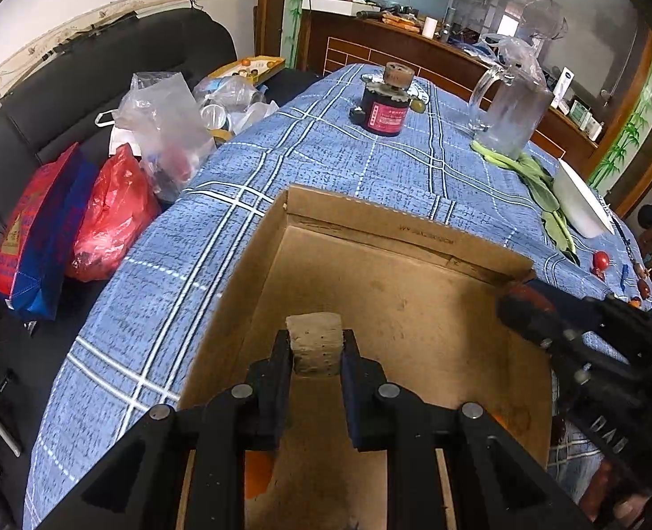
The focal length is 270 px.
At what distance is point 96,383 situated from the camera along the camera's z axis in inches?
4.21

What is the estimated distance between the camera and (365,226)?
18.5 centimetres

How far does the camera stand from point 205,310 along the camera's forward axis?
15.2 centimetres

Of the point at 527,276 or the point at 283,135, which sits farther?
the point at 283,135

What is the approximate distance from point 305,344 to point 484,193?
286mm

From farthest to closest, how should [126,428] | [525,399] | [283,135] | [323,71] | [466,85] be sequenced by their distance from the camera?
[323,71] > [466,85] > [283,135] > [525,399] > [126,428]

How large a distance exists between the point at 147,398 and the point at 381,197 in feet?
0.717

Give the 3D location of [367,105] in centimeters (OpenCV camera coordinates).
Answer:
(5.0, -18.5, 27.8)

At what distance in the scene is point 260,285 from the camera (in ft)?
0.543

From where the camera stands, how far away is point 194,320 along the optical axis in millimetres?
147

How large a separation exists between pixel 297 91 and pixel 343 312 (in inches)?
35.99

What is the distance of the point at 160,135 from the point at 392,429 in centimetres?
59.7

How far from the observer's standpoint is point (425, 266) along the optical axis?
0.198m

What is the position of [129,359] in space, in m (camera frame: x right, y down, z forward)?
(-0.112, 0.054, 0.121)

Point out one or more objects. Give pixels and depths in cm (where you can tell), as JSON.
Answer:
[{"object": "dark jar", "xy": [385, 108], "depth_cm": 27.0}, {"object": "glass pitcher", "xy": [513, 112]}, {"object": "pale beige chunk", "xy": [315, 338], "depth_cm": 10.3}, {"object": "white bowl", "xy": [579, 202]}, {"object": "brown cardboard tray", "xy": [388, 222], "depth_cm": 17.9}, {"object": "orange", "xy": [257, 470], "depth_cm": 9.5}]

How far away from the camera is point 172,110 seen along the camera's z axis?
17.39 inches

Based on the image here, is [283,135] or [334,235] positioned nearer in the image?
[334,235]

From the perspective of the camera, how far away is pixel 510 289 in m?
0.127
